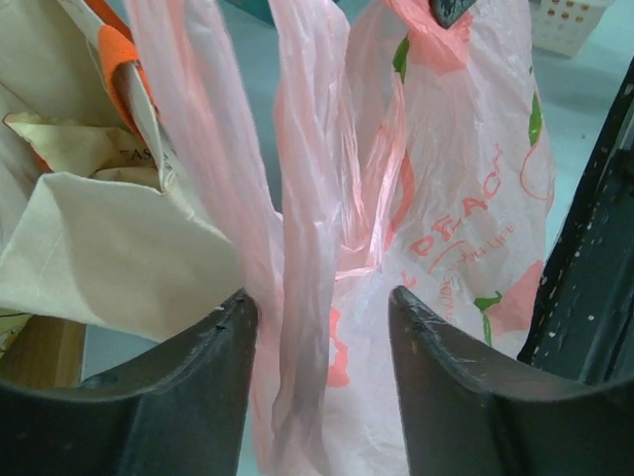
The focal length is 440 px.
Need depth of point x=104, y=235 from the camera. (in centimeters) 25.6cm or so.
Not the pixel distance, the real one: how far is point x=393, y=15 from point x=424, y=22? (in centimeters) Around 1.5cm.
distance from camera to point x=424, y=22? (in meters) About 0.191m from the camera.
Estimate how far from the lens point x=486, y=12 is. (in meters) Roughly 0.211m.
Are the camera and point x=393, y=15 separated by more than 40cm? No
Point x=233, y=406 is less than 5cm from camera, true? No
